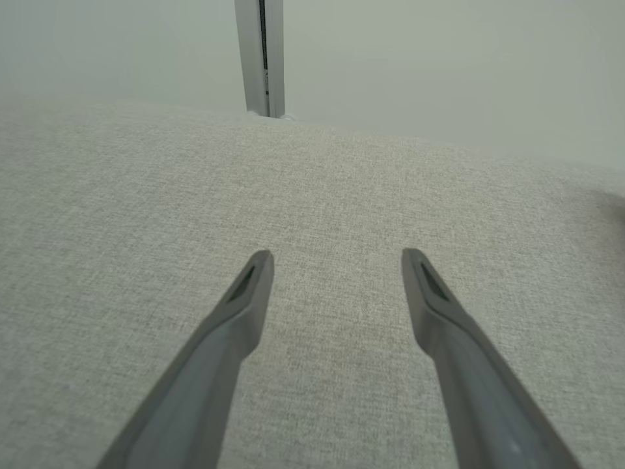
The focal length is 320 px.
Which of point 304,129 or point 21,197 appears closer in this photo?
point 21,197

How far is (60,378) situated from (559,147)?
744 mm

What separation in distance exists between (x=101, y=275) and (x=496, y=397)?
16.9cm

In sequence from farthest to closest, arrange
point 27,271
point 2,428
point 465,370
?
point 27,271 → point 2,428 → point 465,370

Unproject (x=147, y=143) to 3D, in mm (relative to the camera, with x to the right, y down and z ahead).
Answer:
(-130, -72, 255)

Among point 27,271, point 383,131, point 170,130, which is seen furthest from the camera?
point 383,131

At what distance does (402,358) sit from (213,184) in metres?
0.16

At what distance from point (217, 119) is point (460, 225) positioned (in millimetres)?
234

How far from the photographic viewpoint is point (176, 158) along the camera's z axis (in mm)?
240

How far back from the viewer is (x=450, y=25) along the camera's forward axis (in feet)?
1.57

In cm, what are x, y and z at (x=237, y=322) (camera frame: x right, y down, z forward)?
(-1.8, 2.2, 7.9)

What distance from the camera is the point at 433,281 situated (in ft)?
0.30

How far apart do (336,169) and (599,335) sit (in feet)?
0.60

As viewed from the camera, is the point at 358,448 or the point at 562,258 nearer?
the point at 358,448

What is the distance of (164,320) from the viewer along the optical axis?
142 millimetres

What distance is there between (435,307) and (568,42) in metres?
0.61

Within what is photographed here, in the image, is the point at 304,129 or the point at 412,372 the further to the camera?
the point at 304,129

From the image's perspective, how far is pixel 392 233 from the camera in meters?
0.19

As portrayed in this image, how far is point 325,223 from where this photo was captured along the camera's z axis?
194 mm

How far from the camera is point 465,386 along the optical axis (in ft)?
0.21

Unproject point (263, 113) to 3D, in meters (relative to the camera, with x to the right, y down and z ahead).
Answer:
(-0.098, -0.240, 0.639)

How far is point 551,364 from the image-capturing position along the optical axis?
13.6cm

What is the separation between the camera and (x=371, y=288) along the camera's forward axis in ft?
0.53
